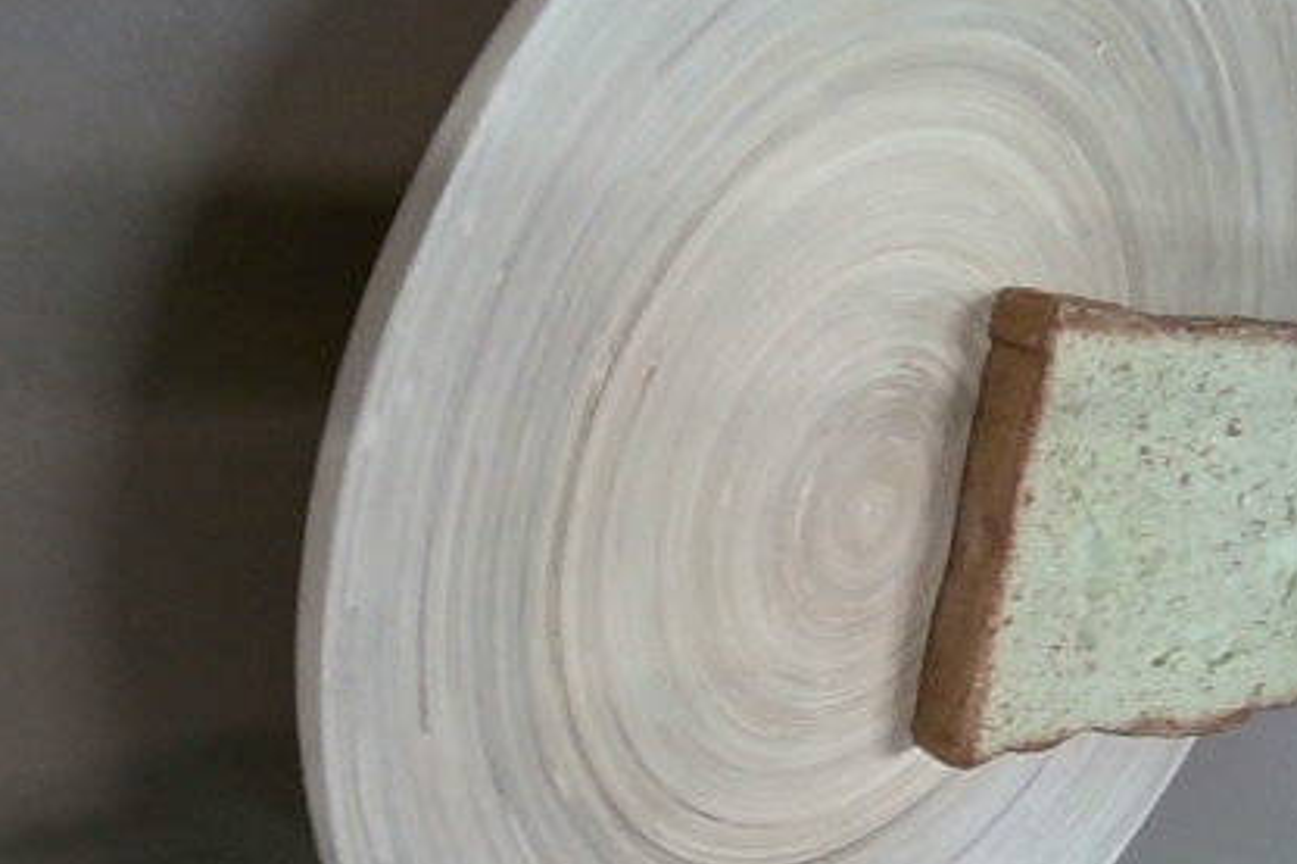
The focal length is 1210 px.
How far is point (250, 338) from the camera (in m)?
0.196
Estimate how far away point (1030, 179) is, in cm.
26.8
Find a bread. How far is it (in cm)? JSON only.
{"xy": [1186, 503], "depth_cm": 30.3}
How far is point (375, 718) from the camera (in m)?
0.185
